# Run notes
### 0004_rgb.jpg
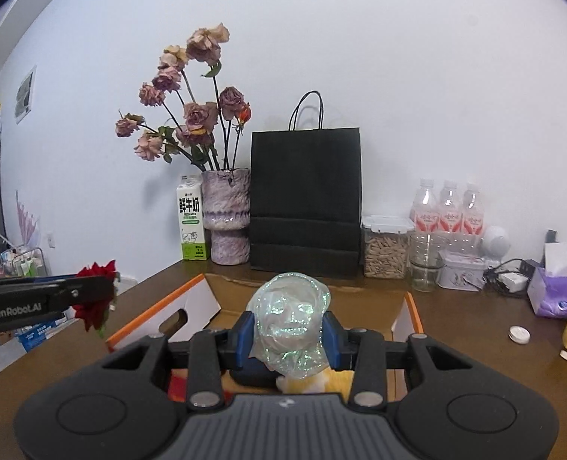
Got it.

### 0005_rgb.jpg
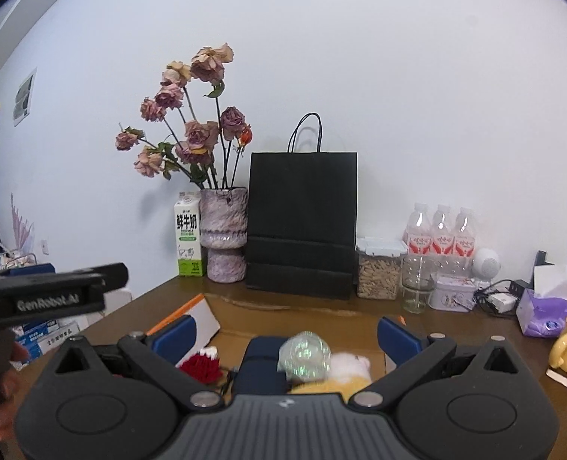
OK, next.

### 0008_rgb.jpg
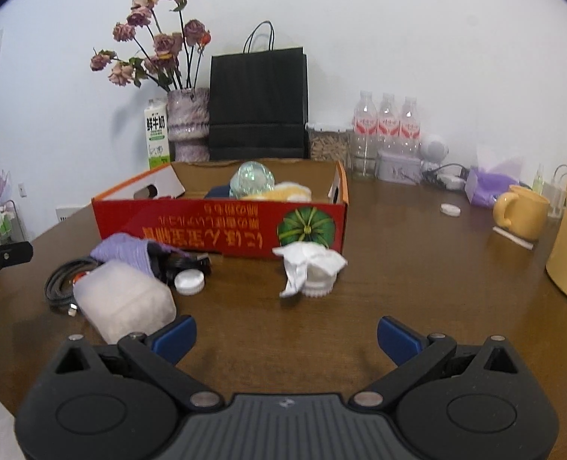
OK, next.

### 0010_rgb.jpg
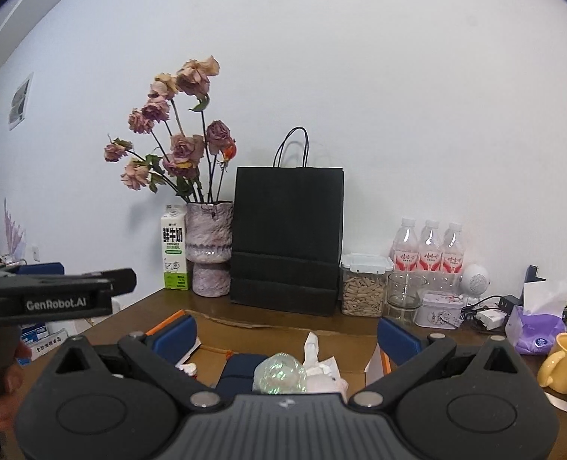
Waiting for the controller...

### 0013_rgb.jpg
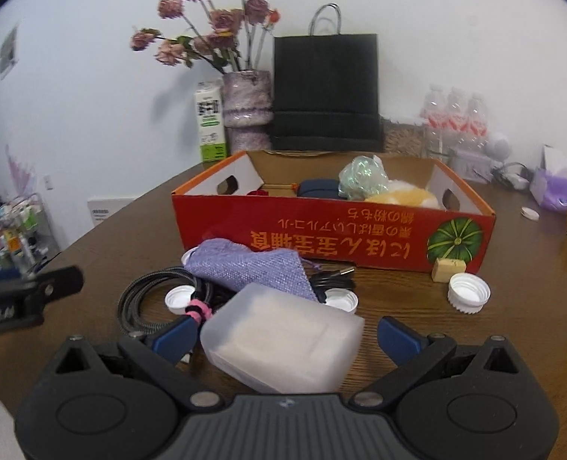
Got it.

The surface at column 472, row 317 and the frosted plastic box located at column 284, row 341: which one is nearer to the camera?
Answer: Comparing the surface at column 472, row 317 and the frosted plastic box located at column 284, row 341, the smaller distance from the camera belongs to the frosted plastic box located at column 284, row 341.
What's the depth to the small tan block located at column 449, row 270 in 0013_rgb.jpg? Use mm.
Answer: Measured from the camera, the small tan block located at column 449, row 270 in 0013_rgb.jpg is 229mm away.
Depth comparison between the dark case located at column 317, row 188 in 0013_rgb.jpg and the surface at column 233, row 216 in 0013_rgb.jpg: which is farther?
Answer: Given the dark case located at column 317, row 188 in 0013_rgb.jpg and the surface at column 233, row 216 in 0013_rgb.jpg, the farther one from the lens is the dark case located at column 317, row 188 in 0013_rgb.jpg.
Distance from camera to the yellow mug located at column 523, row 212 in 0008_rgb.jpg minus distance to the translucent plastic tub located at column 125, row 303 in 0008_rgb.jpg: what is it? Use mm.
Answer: From the viewpoint, the yellow mug located at column 523, row 212 in 0008_rgb.jpg is farther than the translucent plastic tub located at column 125, row 303 in 0008_rgb.jpg by approximately 183mm.
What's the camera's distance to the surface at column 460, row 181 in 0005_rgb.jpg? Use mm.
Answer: The distance between the camera and the surface at column 460, row 181 in 0005_rgb.jpg comes out to 598mm.
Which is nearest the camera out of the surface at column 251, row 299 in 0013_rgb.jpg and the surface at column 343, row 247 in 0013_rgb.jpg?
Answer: Of the surface at column 251, row 299 in 0013_rgb.jpg and the surface at column 343, row 247 in 0013_rgb.jpg, the camera is closer to the surface at column 251, row 299 in 0013_rgb.jpg.
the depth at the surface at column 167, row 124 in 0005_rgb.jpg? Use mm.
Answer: The estimated depth of the surface at column 167, row 124 in 0005_rgb.jpg from the camera is 792mm.
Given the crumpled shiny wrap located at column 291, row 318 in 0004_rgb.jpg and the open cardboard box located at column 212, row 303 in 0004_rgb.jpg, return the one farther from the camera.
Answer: Of the crumpled shiny wrap located at column 291, row 318 in 0004_rgb.jpg and the open cardboard box located at column 212, row 303 in 0004_rgb.jpg, the one sitting further away is the open cardboard box.
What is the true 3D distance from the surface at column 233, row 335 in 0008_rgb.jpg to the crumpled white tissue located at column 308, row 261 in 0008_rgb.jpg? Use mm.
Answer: Going straight from the surface at column 233, row 335 in 0008_rgb.jpg to the crumpled white tissue located at column 308, row 261 in 0008_rgb.jpg covers 89mm.
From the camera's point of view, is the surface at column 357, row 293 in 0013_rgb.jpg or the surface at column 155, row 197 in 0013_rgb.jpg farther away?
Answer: Of the surface at column 155, row 197 in 0013_rgb.jpg and the surface at column 357, row 293 in 0013_rgb.jpg, the more remote from the camera is the surface at column 155, row 197 in 0013_rgb.jpg.
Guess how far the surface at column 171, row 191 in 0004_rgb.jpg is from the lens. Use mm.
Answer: The distance between the camera and the surface at column 171, row 191 in 0004_rgb.jpg comes out to 851mm.
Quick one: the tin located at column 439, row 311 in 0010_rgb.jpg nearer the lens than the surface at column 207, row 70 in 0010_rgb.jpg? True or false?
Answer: false
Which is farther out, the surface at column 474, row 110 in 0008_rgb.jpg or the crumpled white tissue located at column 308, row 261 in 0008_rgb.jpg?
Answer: Comparing how far the surface at column 474, row 110 in 0008_rgb.jpg and the crumpled white tissue located at column 308, row 261 in 0008_rgb.jpg are from the camera, the farther is the surface at column 474, row 110 in 0008_rgb.jpg.
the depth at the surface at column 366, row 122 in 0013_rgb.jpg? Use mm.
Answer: The camera depth at the surface at column 366, row 122 in 0013_rgb.jpg is 594mm.
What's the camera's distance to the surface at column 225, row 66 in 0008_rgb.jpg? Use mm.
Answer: The camera is separated from the surface at column 225, row 66 in 0008_rgb.jpg by 631mm.
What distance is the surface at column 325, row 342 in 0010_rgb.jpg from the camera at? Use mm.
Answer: Seen from the camera, the surface at column 325, row 342 in 0010_rgb.jpg lies at a depth of 390mm.
